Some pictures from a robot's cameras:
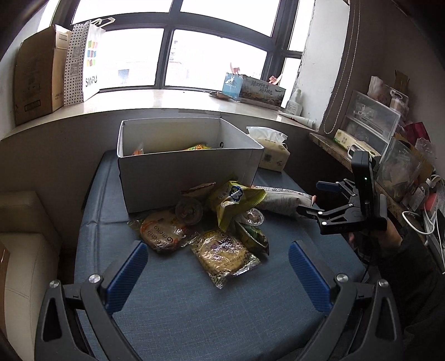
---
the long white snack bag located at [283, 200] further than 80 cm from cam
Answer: no
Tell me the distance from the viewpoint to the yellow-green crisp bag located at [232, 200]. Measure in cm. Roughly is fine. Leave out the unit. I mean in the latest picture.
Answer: 28
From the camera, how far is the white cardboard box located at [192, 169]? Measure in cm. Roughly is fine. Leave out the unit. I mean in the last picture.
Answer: 30
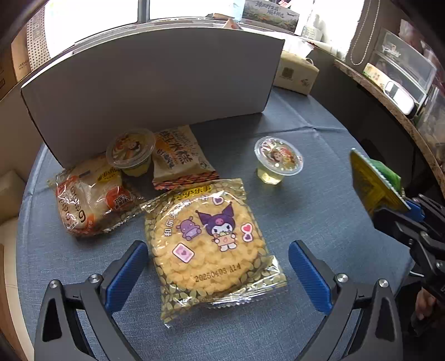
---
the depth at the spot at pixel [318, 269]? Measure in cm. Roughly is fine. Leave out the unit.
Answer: 7
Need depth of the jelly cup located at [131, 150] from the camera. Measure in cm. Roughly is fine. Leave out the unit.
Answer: 13
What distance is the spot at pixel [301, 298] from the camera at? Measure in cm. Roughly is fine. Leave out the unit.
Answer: 11
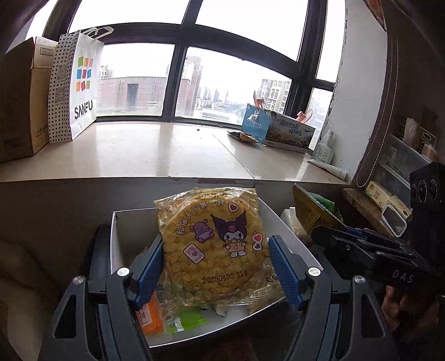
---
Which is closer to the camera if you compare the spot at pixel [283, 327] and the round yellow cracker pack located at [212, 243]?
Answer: round yellow cracker pack located at [212, 243]
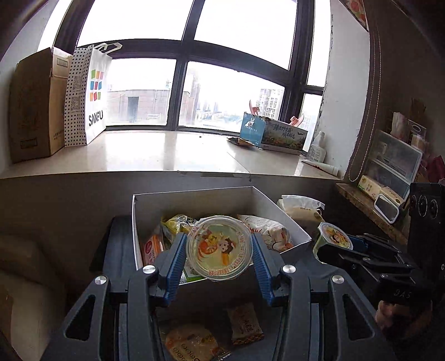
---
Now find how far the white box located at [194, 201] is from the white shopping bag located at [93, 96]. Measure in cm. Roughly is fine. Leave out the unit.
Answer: 64
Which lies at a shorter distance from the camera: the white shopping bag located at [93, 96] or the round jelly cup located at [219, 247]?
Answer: round jelly cup
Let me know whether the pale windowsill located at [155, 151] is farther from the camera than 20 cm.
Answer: yes
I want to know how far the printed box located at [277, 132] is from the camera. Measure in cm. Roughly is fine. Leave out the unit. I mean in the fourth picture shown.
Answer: 78
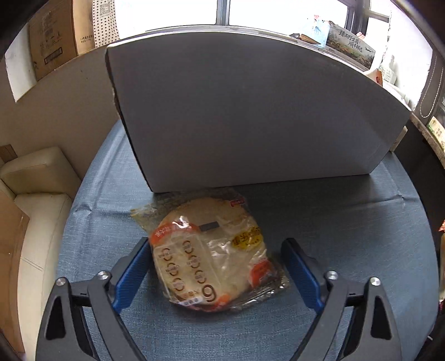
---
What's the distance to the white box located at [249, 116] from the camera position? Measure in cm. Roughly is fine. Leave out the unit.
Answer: 9
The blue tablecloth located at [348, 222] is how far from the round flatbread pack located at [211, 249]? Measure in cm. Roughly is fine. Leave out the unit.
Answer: 14
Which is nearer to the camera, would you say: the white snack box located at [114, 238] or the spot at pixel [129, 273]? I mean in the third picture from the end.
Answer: spot at pixel [129, 273]
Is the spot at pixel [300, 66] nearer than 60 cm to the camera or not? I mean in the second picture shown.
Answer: yes
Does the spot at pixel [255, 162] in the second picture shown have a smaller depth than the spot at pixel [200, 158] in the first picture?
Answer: yes
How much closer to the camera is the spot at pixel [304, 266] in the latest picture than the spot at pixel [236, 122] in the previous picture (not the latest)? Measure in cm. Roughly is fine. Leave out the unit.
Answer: 91
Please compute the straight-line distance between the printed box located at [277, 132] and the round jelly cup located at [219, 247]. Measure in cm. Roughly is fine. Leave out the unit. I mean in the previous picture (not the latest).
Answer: 80
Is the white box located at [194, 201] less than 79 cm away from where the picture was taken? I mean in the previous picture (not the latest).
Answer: yes
